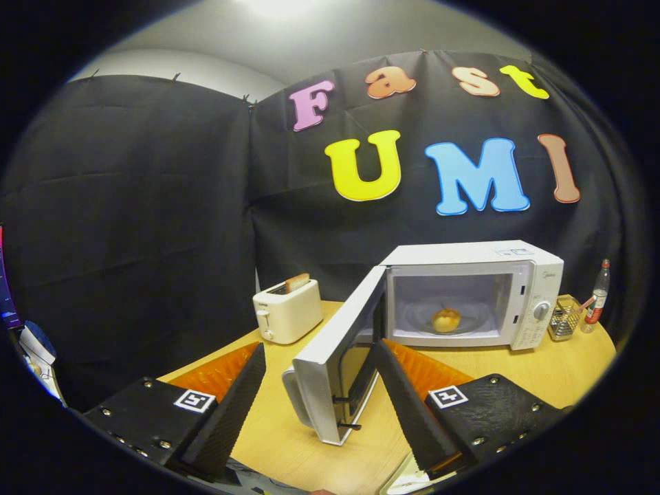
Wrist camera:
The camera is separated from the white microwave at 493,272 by 334 millimeters.
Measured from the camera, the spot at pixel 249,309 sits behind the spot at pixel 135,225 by 419 millimeters.
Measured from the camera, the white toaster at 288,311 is 551 millimeters away.
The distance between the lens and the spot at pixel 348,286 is 904 millimeters.
